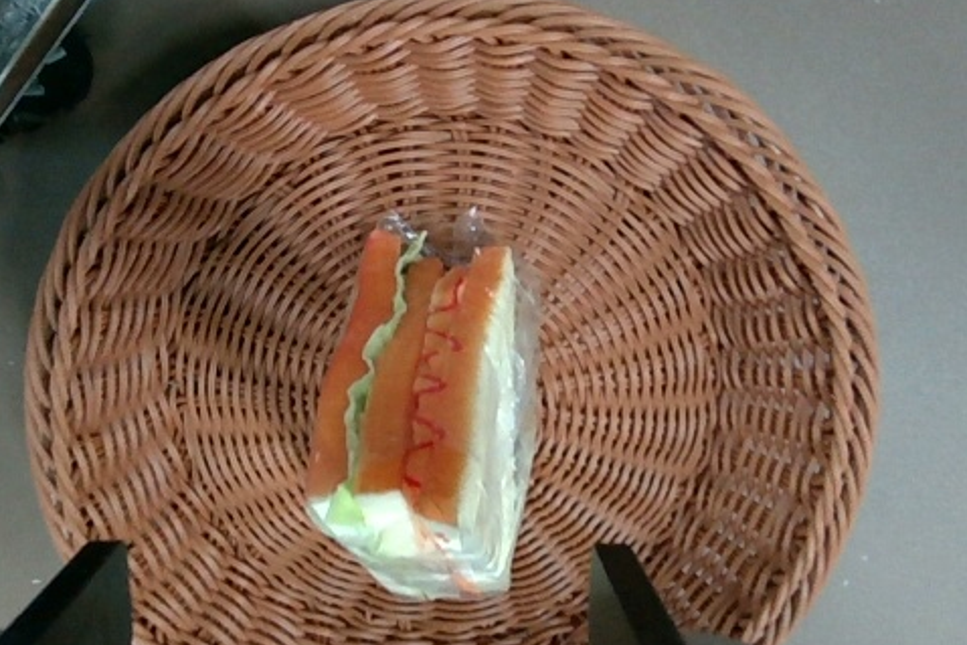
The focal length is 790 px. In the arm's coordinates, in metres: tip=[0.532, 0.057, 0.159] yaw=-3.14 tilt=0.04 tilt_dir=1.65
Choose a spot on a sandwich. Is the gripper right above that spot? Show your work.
Sandwich: at (423, 417)
Spot straight below the gripper: (373, 496)
Error right in the image ≈ 0.012 m
Error up in the image ≈ 0.012 m
Image right, in the arm's axes = (cos(yaw), sin(yaw)) = (cos(-3.14), sin(-3.14)) = (-1.000, -0.002)
Image up, in the arm's axes = (-sin(yaw), cos(yaw)) = (0.002, -1.000)
Move = error right * image right + error up * image up = 0.012 * (-1.000, -0.002) + 0.012 * (0.002, -1.000) = (-0.012, -0.012) m
Goal = tip + move = (0.532, 0.057) + (-0.012, -0.012) = (0.520, 0.045) m
Distance to move = sqrt((-0.012)^2 + (-0.012)^2) = 0.017 m
Lined up (within 0.02 m)? 0.017 < 0.02, so yes
